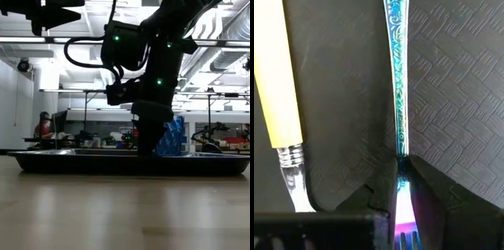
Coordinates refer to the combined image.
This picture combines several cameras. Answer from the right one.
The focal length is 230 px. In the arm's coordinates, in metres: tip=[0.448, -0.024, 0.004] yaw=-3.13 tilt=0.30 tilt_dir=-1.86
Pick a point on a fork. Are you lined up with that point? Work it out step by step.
Fork: at (397, 84)
Going straight down, the gripper lands at: (403, 162)
Offset right in the image ≈ -0.005 m
Offset up in the image ≈ 0.038 m
Image right, in the arm's axes = (cos(yaw), sin(yaw)) = (cos(-3.13), sin(-3.13)) = (-1.000, -0.012)
Image up, in the arm's axes = (-sin(yaw), cos(yaw)) = (0.012, -1.000)
Move = offset right × image right + offset up × image up = -0.005 × (-1.000, -0.012) + 0.038 × (0.012, -1.000) = (0.005, -0.038) m
Target = tip + move = (0.448, -0.024) + (0.005, -0.038) = (0.453, -0.062) m
Distance to move = √(0.005² + (-0.038)²) = 0.038 m
Lined up (within 0.02 m)? 0.038 ≥ 0.02, so no
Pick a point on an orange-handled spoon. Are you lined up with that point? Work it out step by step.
Orange-handled spoon: at (270, 75)
Going straight down, the gripper lands at: (403, 162)
Offset right in the image ≈ -0.058 m
Offset up in the image ≈ 0.041 m
Image right, in the arm's axes = (cos(yaw), sin(yaw)) = (cos(-3.13), sin(-3.13)) = (-1.000, -0.012)
Image up, in the arm's axes = (-sin(yaw), cos(yaw)) = (0.012, -1.000)
Move = offset right × image right + offset up × image up = -0.058 × (-1.000, -0.012) + 0.041 × (0.012, -1.000) = (0.058, -0.040) m
Target = tip + move = (0.448, -0.024) + (0.058, -0.040) = (0.506, -0.064) m
Distance to move = √(0.058² + (-0.040)²) = 0.070 m
Lined up (within 0.02 m)? 0.070 ≥ 0.02, so no
